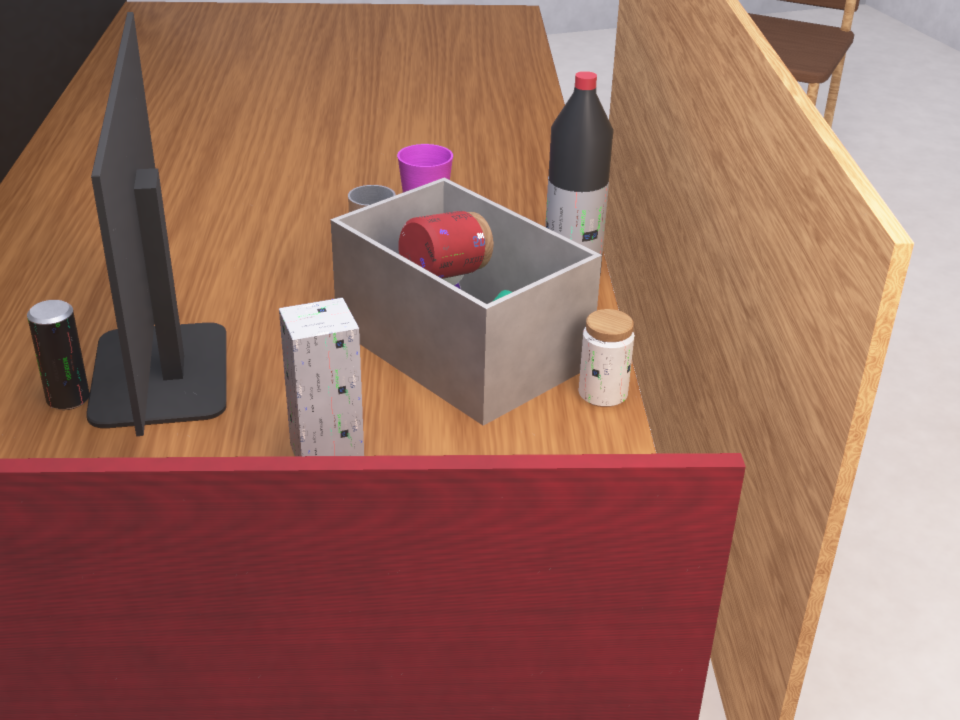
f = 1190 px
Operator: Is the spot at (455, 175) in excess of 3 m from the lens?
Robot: no
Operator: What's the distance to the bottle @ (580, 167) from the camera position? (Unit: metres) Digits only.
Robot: 1.66
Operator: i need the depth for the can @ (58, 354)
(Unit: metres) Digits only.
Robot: 1.44
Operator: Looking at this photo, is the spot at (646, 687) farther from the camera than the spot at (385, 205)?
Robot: no
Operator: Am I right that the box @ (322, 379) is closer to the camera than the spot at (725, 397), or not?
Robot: yes
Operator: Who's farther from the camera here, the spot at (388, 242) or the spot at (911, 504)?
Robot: spot at (911, 504)
